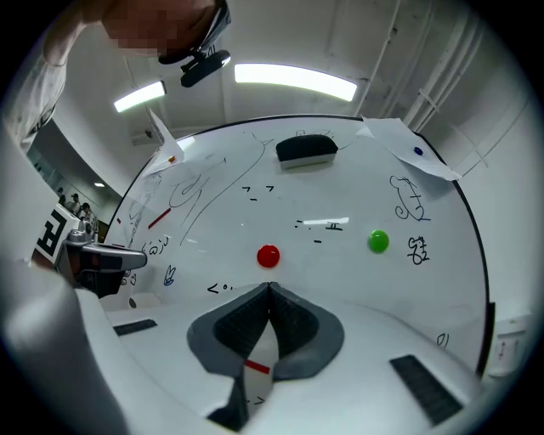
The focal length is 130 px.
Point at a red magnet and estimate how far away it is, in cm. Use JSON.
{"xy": [269, 254], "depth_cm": 16.9}
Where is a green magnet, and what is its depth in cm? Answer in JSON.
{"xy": [378, 240], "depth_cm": 14.4}
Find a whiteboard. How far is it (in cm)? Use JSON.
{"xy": [201, 217], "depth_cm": 22.3}
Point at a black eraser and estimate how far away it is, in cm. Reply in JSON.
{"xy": [310, 149], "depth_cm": 21.6}
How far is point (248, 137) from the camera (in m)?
0.334
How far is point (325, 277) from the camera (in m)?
0.144
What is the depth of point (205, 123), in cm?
202.1
